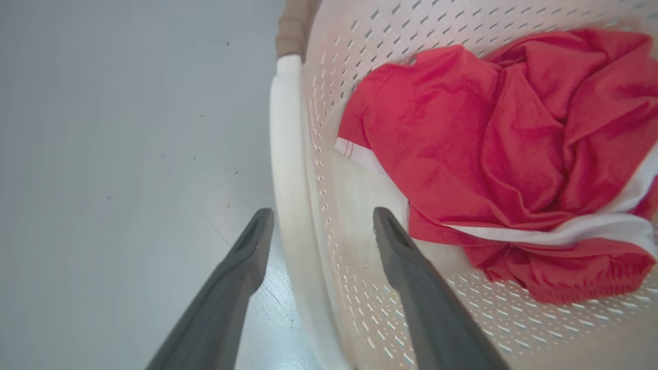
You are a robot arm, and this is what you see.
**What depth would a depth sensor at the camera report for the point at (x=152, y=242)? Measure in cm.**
22.3 centimeters

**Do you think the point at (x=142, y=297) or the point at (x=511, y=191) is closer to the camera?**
the point at (x=511, y=191)

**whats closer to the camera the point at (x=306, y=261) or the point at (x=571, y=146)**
the point at (x=306, y=261)

